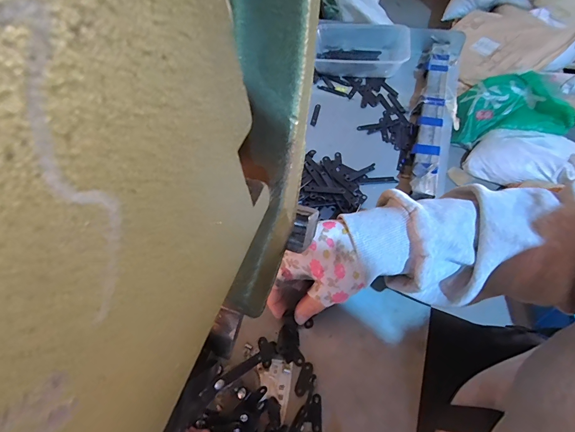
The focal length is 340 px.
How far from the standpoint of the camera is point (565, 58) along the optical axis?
64.21 inches

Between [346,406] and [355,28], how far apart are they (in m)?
0.58

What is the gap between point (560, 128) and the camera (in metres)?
1.44

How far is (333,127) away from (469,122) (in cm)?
134.3

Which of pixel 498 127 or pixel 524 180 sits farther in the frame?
pixel 498 127

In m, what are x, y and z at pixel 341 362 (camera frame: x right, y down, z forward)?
(0.050, 0.134, 0.308)

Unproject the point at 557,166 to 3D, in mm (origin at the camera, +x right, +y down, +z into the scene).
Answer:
(1052, -192, 1312)

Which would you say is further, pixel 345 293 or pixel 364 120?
pixel 364 120

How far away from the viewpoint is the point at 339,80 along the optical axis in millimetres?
565

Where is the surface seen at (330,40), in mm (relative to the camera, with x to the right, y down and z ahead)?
(78, -314, 603)

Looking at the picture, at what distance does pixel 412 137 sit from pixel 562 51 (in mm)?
1674

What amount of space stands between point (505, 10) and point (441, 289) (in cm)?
218.7

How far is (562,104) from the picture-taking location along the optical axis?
4.748ft

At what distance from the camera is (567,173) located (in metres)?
1.29

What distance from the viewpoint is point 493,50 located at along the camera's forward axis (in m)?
1.68

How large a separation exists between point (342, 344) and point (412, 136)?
0.975 ft

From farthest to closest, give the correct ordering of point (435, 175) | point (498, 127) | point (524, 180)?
1. point (498, 127)
2. point (524, 180)
3. point (435, 175)

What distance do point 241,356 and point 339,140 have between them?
1.012ft

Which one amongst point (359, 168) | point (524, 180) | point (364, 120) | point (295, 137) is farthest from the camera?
point (524, 180)

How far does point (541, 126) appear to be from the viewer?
1440mm

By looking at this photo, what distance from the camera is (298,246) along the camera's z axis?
168 mm

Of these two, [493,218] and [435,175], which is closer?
[493,218]

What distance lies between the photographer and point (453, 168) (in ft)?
5.03
